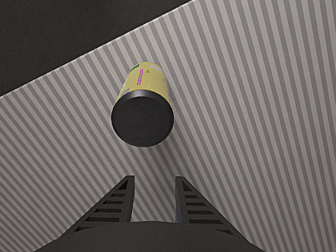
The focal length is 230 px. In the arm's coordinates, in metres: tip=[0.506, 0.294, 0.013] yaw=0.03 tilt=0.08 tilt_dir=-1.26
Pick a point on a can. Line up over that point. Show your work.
Can: at (143, 107)
Where the gripper would land: (154, 122)
Gap right in the picture ≈ -0.009 m
Gap up in the picture ≈ 0.012 m
Picture right, in the arm's axes = (cos(yaw), sin(yaw)) = (cos(0.03), sin(0.03)) = (1.000, 0.030)
Picture up, in the arm's axes = (-sin(yaw), cos(yaw)) = (-0.030, 1.000)
Move = gap right * picture right + gap up * picture up = -0.009 * (1.000, 0.030) + 0.012 * (-0.030, 1.000) = (-0.009, 0.012) m
Target = tip + move = (0.506, 0.294) + (-0.009, 0.012) = (0.497, 0.306) m
Length of the move = sqrt((-0.009)^2 + 0.012^2) = 0.015 m
Lined up already (within 0.02 m)? 0.015 < 0.02, so yes
